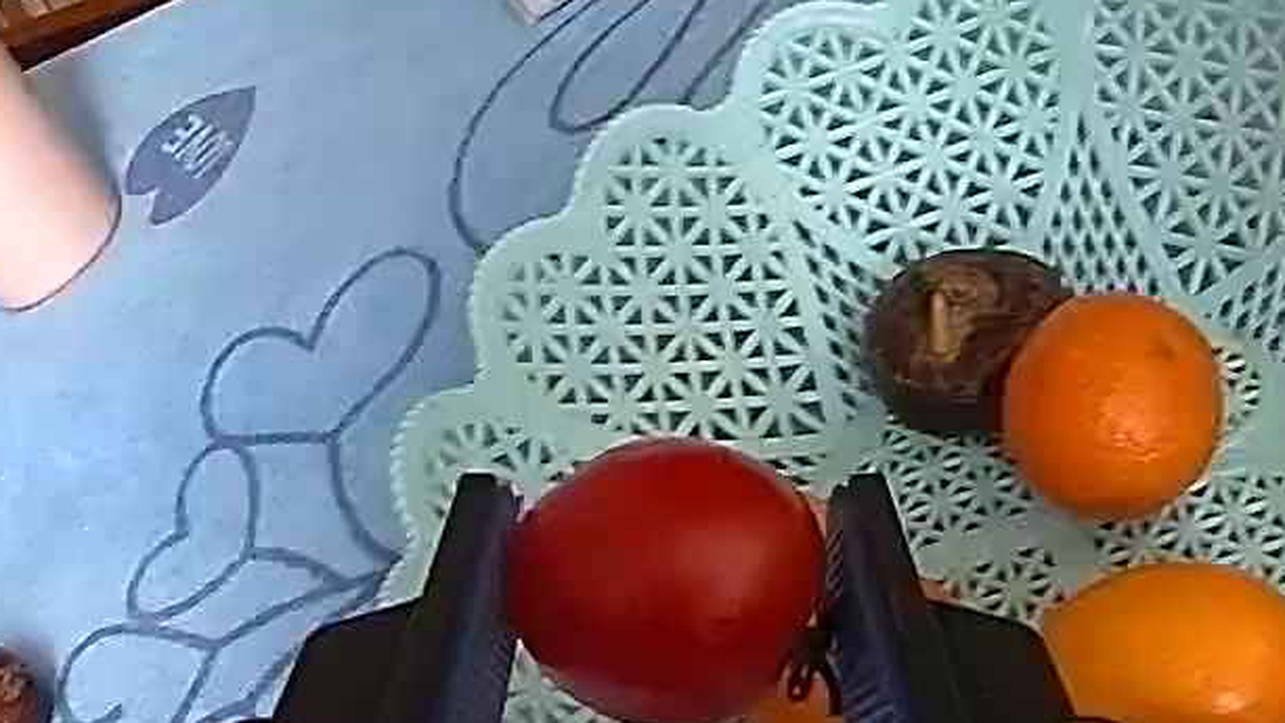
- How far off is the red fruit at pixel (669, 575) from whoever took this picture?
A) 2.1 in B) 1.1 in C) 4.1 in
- C
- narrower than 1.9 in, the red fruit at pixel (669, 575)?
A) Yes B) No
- A
